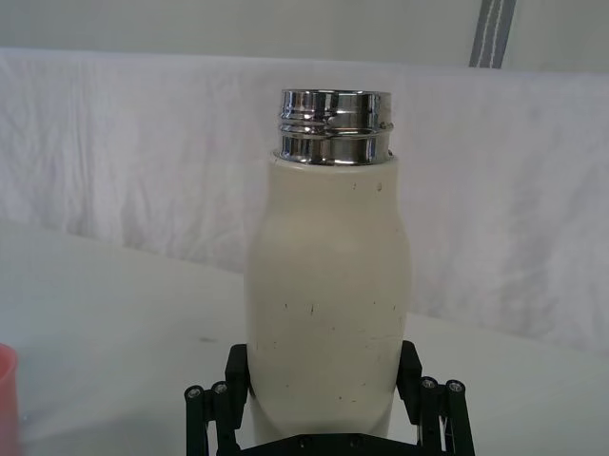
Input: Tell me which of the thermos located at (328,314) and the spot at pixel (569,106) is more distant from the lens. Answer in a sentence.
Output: Measured from the camera, the farther of the thermos located at (328,314) and the spot at pixel (569,106) is the spot at pixel (569,106).
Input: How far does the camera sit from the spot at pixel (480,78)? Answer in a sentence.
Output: The spot at pixel (480,78) sits 450 mm from the camera.
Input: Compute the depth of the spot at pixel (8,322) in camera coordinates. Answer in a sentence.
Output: From the lens, the spot at pixel (8,322) is about 401 mm away.
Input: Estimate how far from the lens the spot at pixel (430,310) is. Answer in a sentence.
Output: The estimated depth of the spot at pixel (430,310) from the camera is 543 mm.
